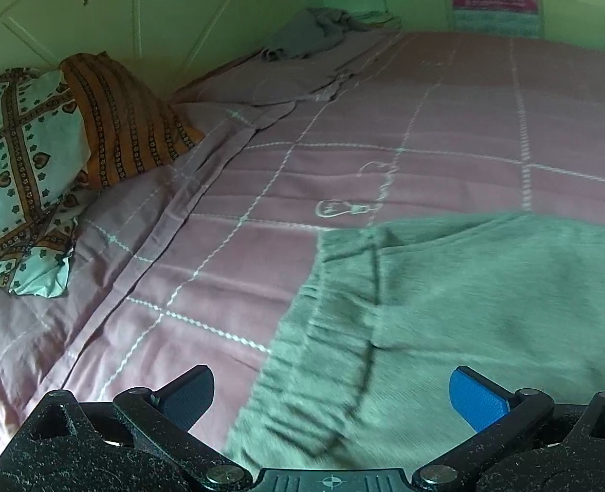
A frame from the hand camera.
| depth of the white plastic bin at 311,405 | Not in frame |
| the spot at 74,113 depth | 432 millimetres |
| camera depth of the grey crumpled garment at 313,33 | 889 millimetres |
